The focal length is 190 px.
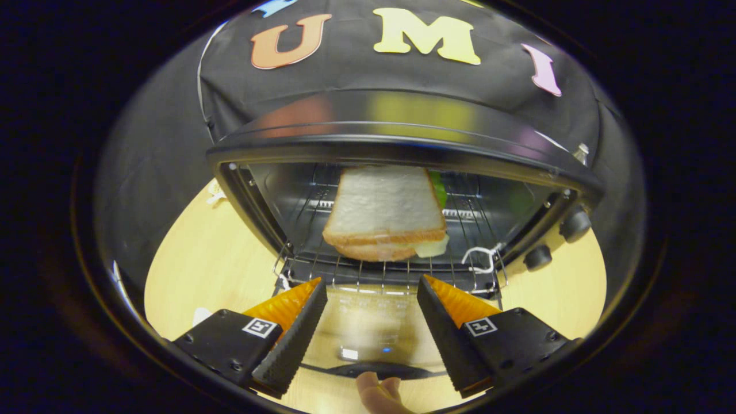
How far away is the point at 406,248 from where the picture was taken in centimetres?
15.3

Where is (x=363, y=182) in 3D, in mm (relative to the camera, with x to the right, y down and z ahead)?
(-9, -38, 195)

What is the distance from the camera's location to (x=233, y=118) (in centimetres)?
47.1

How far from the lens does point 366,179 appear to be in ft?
0.654

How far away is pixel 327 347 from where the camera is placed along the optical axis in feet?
0.496

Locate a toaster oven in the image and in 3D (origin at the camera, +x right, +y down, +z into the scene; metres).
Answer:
[397, 129], at (0.013, -0.050, 0.088)

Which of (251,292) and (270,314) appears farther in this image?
(251,292)

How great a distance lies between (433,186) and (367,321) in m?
0.187

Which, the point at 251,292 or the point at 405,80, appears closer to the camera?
the point at 251,292

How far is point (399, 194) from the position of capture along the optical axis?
0.179 metres

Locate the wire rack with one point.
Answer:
(397, 271)

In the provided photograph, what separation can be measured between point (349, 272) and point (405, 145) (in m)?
0.176

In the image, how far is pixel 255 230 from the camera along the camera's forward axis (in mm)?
156

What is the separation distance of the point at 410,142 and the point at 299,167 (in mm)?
163

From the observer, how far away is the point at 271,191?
153mm

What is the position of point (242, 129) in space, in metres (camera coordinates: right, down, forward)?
(-0.104, -0.078, 0.109)

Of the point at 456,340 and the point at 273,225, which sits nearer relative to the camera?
the point at 456,340

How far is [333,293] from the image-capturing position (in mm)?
209

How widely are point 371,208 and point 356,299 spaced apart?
130 millimetres
